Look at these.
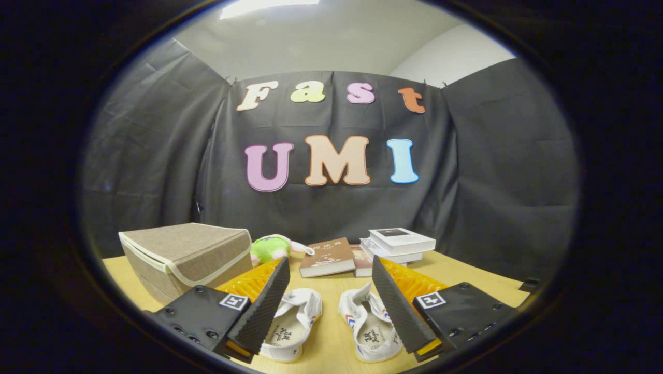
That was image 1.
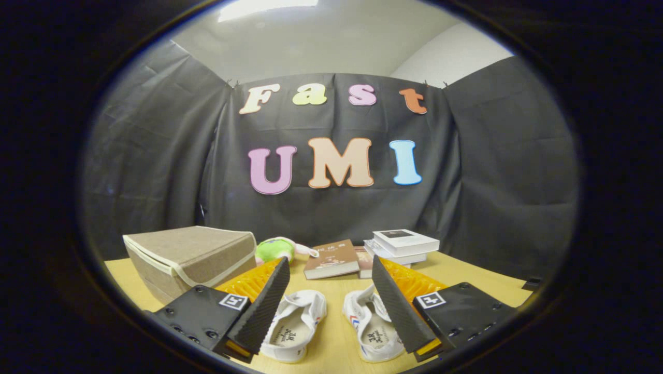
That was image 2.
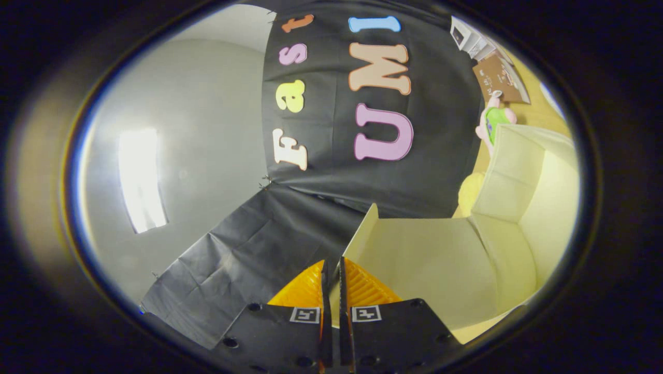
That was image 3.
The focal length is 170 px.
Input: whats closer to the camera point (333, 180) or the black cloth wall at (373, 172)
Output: That's the black cloth wall at (373, 172).
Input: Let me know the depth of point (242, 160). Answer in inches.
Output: The depth is 49.2 inches.
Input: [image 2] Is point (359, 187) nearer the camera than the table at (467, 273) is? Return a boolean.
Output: False
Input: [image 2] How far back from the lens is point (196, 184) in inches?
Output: Around 35.1 inches.
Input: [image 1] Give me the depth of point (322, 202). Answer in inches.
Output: Roughly 37.1 inches.
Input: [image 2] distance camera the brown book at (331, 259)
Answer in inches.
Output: Maybe 19.8 inches.
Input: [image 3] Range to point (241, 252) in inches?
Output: About 32.0 inches.
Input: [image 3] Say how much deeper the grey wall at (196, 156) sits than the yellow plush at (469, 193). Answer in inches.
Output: By about 20.2 inches.
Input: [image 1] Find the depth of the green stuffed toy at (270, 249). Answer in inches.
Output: Roughly 18.5 inches from the viewpoint.
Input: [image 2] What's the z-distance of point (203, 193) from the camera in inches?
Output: I'd estimate 36.8 inches.
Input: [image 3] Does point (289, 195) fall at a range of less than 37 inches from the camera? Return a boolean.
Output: False
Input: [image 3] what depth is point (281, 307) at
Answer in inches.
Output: Depth: 2.6 inches.
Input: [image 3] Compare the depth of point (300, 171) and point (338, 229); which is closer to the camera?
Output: It looks like point (338, 229) is nearer.
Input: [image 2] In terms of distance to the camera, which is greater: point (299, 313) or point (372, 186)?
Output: Probably point (372, 186).
